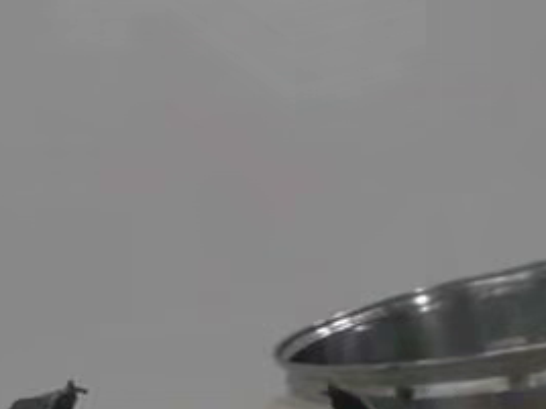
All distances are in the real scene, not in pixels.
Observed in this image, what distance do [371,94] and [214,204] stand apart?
0.684ft

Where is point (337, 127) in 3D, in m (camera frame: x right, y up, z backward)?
(0.063, 0.079, -0.717)

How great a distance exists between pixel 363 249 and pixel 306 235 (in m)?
0.07

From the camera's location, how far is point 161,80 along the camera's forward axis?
635 millimetres

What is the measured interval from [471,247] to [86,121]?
0.44 metres

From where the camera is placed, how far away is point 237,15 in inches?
25.99

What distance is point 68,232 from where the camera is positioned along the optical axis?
0.60m

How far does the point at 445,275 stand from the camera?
76.1 centimetres

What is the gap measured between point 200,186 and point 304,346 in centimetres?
23.4

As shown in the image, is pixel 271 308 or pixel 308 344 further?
pixel 271 308

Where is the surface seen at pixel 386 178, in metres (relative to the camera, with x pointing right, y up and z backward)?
(0.116, 0.027, -0.738)

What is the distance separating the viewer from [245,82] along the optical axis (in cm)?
67.4

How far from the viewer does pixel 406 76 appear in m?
0.75

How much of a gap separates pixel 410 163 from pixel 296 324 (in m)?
0.21

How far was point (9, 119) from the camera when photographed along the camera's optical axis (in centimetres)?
57.9

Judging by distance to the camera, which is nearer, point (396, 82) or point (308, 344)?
point (308, 344)

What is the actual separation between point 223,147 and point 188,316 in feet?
0.56

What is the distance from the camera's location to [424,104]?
2.485ft

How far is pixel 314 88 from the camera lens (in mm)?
707

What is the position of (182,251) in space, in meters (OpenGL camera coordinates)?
(-0.089, -0.046, -0.646)

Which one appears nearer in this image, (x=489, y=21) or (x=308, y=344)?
(x=308, y=344)
